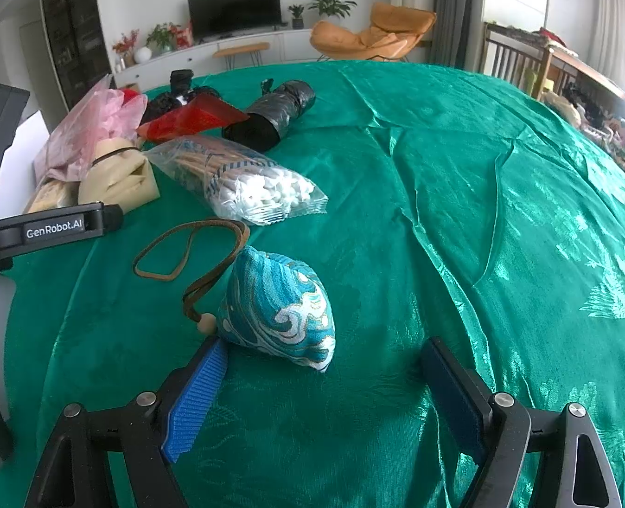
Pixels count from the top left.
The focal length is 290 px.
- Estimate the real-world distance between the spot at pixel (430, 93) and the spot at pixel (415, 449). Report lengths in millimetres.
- It comes to 400 mm.
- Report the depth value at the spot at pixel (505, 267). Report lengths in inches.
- That's 5.2 in.
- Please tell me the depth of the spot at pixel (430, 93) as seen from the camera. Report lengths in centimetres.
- Somewhere near 32.5 cm.
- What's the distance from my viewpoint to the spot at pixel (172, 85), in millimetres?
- Looks like 283 mm.
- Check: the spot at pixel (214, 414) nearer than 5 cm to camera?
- No.
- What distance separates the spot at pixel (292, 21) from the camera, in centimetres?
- About 197.8 cm.
